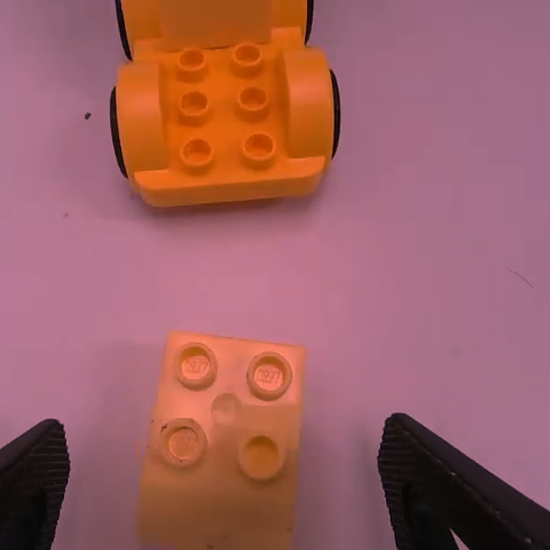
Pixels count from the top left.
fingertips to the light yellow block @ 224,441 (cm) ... 0.3
